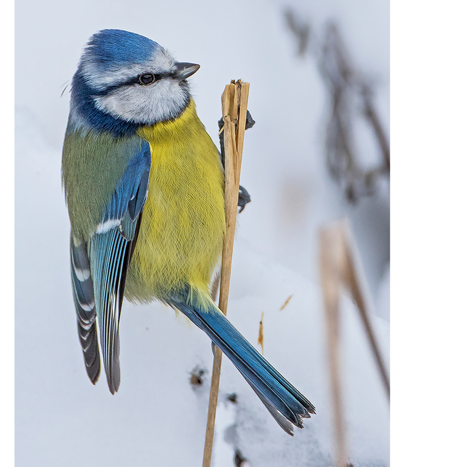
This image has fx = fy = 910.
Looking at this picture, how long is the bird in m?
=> ~0.110 m
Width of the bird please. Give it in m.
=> ~0.040 m
